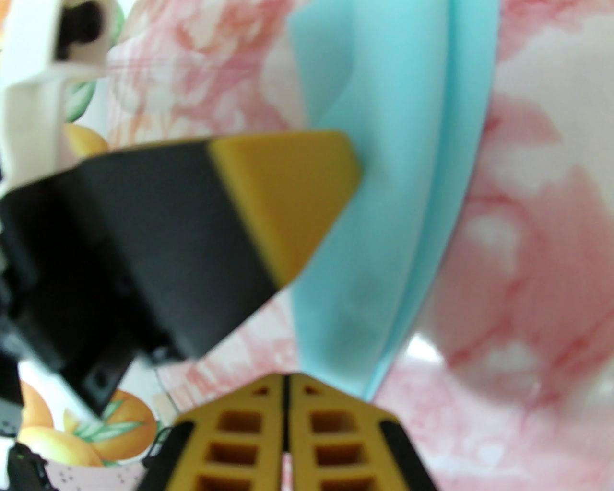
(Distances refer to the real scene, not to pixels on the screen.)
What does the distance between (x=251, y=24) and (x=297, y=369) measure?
6.70 inches

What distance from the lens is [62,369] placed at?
0.058 metres

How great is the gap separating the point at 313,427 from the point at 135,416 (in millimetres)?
845

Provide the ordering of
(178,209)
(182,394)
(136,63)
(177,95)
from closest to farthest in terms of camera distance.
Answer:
(178,209), (177,95), (136,63), (182,394)

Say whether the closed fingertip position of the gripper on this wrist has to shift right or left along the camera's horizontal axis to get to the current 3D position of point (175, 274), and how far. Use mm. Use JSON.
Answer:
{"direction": "left", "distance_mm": 27}

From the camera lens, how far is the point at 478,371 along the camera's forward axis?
0.075 meters

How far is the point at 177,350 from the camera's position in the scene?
0.259 ft

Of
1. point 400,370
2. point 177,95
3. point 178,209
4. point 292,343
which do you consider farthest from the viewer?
point 177,95

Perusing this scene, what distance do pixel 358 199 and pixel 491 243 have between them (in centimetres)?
4.4

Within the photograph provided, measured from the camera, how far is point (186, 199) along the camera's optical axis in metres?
0.061

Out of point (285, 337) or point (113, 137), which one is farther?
point (113, 137)

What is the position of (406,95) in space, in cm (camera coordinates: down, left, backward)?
(-3.7, -3.1, -7.5)

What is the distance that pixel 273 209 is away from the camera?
0.212 ft

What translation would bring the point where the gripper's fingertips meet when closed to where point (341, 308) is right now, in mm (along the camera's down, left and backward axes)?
(-22, -17, -25)

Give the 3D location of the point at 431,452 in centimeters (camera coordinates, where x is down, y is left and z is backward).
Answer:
(8.5, -5.5, -9.2)

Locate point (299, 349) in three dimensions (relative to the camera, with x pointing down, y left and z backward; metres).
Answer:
(0.053, -0.004, -0.143)

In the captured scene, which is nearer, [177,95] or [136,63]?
[177,95]

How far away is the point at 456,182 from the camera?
0.239 feet

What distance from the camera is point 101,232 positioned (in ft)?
0.230

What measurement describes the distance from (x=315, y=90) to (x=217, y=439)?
10.8cm

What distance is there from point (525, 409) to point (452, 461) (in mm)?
41

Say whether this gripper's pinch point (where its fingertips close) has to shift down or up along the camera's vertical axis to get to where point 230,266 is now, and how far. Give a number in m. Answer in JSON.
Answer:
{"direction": "up", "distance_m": 0.042}

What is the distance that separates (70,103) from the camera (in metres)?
0.521

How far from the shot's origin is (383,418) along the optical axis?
0.062 metres

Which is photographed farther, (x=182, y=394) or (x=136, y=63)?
(x=182, y=394)

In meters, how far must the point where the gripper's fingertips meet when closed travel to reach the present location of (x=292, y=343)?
0.062
